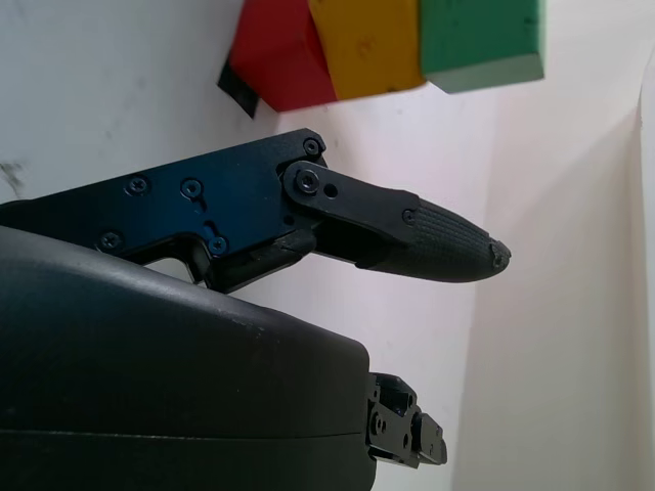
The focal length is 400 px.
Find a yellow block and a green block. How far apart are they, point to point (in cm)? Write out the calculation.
Yellow block: pixel (369, 36), depth: about 17.4 cm
Green block: pixel (478, 43), depth: about 16.0 cm
Difference in the image plane: about 4.4 cm
Depth difference = 17.4 - 16.0 = 1.4 cm
Total distance = sqrt(difference in the image plane^2 + depth difference^2) = sqrt(4.4^2 + 1.4^2) = 4.6 cm
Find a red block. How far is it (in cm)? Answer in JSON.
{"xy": [276, 56], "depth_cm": 18.6}
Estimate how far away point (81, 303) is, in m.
0.051
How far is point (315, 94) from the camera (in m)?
0.208
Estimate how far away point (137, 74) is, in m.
0.160
